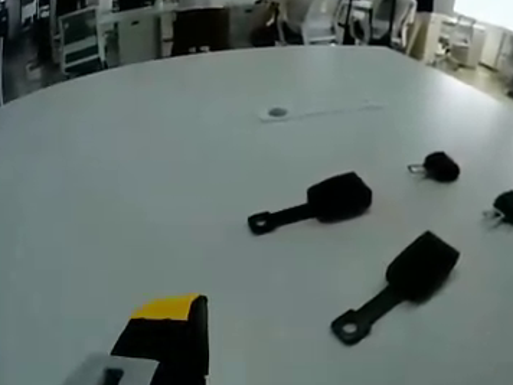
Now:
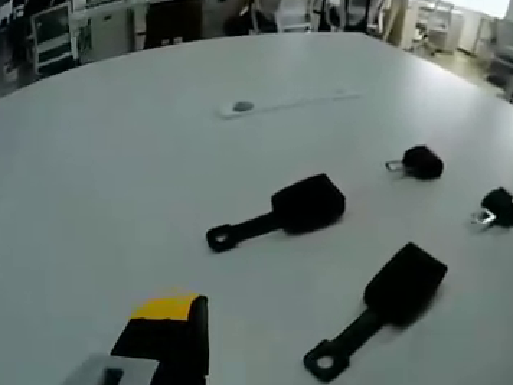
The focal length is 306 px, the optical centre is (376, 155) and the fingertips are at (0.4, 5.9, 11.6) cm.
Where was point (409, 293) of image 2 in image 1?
[425, 272]
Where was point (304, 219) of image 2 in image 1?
[335, 210]
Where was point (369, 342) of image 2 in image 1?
[388, 314]
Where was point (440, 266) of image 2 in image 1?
[453, 252]
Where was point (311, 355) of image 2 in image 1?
[338, 321]
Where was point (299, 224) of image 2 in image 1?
[330, 213]
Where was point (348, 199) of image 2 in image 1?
[374, 194]
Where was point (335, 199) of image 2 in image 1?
[363, 193]
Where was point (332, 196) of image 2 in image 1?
[360, 191]
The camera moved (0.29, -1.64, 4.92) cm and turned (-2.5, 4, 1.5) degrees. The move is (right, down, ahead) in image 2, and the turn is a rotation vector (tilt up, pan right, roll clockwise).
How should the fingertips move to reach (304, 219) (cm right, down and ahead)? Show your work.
Match in image 1: (335, 210)
Lens distortion: too large to triangulate
Depth by eye ≈ 31.4 cm
Right of the camera ≈ -7.6 cm
Down from the camera ≈ 6.8 cm
Offset = (right, down, depth) − fingertips = (-7.6, 6.8, 31.4) − (0.4, 5.9, 11.6) = (-8.0, 0.9, 19.8) cm
Would closing now pinch that exact spot? no
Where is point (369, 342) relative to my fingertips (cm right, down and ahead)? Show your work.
Match in image 1: (388, 314)
Lens distortion: too large to triangulate
Depth by eye ≈ 22.5 cm
Right of the camera ≈ -0.6 cm
Down from the camera ≈ 15.8 cm
Offset = (right, down, depth) − fingertips = (-0.6, 15.8, 22.5) − (0.4, 5.9, 11.6) = (-1.0, 9.9, 10.9) cm
Would closing now pinch that exact spot? no
